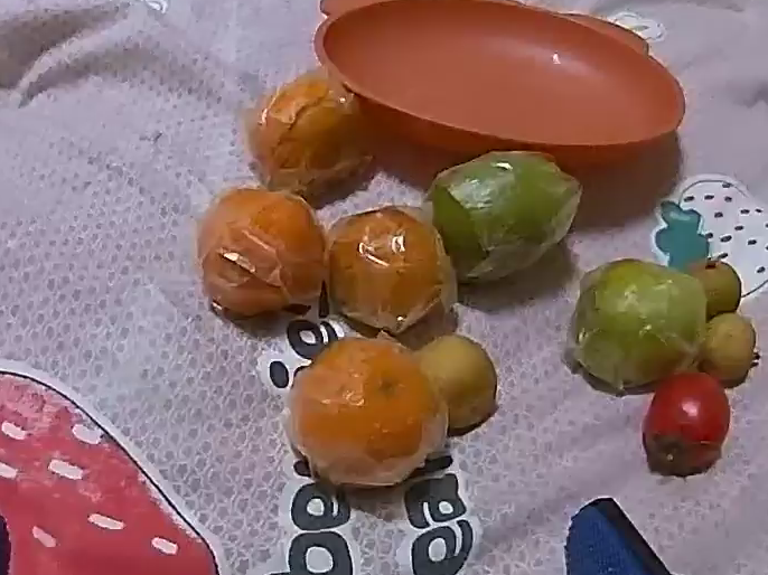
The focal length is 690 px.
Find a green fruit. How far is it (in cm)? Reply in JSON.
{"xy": [498, 210], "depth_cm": 20.3}
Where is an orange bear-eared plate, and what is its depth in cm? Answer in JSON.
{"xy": [467, 74], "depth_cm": 28.6}
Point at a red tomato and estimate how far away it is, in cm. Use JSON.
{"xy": [685, 417], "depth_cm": 17.8}
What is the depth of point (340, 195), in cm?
24.6
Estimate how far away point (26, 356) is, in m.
0.191
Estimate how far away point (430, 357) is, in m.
0.195
